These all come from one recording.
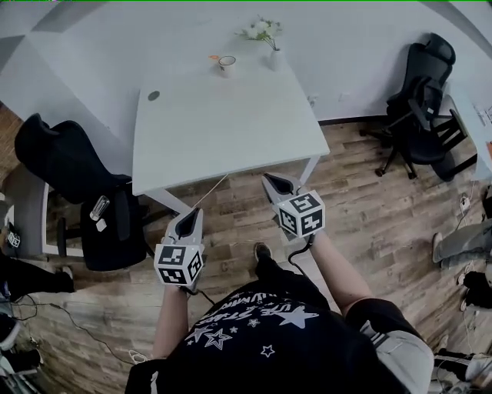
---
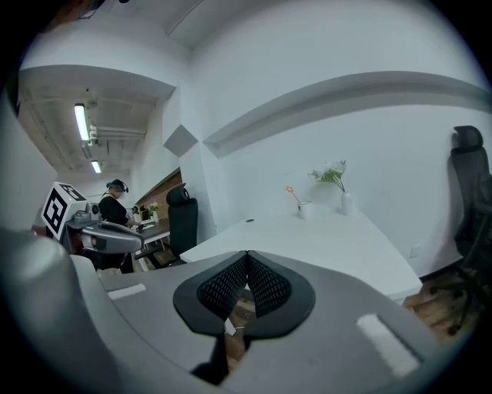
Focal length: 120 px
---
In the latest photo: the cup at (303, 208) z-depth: 24 in.
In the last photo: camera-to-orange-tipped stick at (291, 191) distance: 29 in.
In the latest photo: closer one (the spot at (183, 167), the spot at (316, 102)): The spot at (316, 102).
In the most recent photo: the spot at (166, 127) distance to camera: 36 in.
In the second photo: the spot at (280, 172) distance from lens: 30 in.
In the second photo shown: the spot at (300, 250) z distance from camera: 14 in.
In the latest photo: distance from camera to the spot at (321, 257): 11 in.
